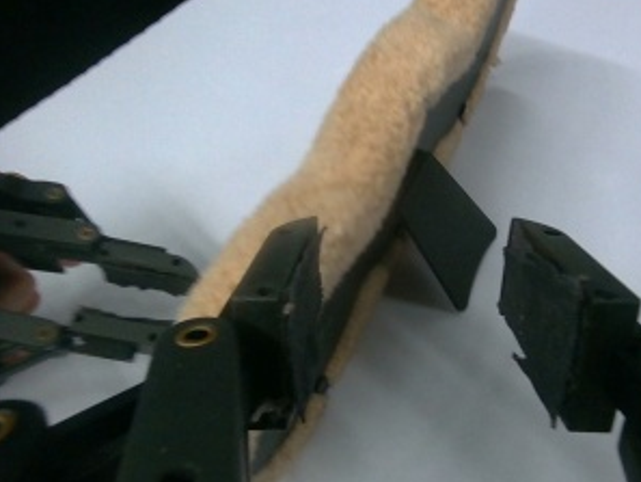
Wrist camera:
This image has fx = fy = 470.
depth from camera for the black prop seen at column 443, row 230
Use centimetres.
20.5 cm
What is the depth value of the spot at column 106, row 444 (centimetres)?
6.6 cm
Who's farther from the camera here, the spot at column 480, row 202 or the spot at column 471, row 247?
The spot at column 480, row 202
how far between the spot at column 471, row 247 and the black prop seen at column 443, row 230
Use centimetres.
2.5 cm
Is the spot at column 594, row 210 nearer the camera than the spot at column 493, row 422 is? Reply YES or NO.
NO
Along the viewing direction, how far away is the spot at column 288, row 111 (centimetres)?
35.9 cm
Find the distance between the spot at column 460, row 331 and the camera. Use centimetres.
22.2 cm
